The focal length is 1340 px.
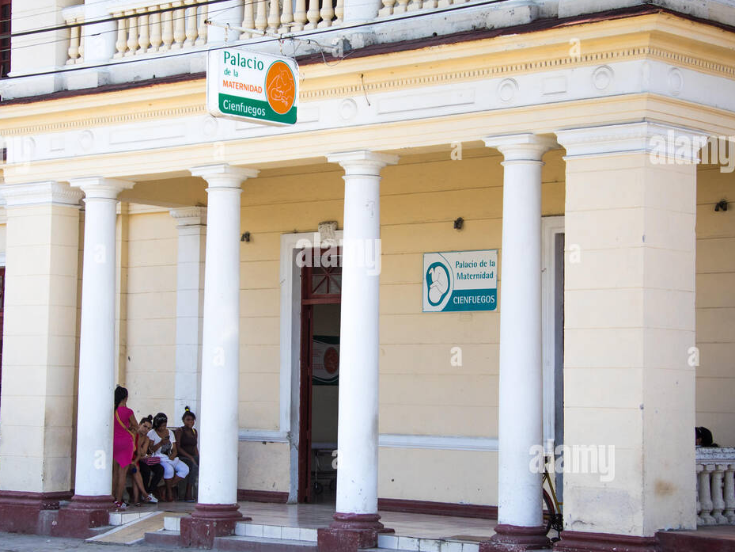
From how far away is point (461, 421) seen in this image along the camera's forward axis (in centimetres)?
1500

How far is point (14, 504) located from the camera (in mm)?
15650

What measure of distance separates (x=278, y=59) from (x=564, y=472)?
4.66 m

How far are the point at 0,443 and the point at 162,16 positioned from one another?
5.42 meters

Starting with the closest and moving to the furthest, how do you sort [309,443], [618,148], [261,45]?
[618,148] < [261,45] < [309,443]

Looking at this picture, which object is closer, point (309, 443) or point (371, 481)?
point (371, 481)

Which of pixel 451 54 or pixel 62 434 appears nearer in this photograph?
pixel 451 54

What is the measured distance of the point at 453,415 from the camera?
49.5 ft

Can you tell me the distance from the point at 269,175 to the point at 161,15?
8.36 ft

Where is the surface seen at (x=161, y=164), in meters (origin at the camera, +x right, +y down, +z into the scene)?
(-2.28, -1.23, 14.74)

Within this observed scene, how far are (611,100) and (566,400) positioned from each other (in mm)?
2579

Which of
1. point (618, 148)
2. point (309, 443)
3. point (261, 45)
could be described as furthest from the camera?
point (309, 443)

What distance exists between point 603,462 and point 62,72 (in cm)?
822

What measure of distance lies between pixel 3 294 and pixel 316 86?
771 cm

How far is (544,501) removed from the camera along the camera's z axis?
43.3 ft

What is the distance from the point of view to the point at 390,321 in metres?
15.7

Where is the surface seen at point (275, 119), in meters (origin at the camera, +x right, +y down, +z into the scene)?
(-0.87, -1.48, 12.64)

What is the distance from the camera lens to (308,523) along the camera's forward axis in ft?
47.3

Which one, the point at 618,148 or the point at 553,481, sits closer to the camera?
the point at 618,148

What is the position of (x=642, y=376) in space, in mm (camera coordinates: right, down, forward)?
(2268, 828, 11082)

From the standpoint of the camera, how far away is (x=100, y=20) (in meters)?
15.5

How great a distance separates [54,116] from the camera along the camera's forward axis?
15619 mm

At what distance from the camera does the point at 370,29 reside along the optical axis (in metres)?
13.3
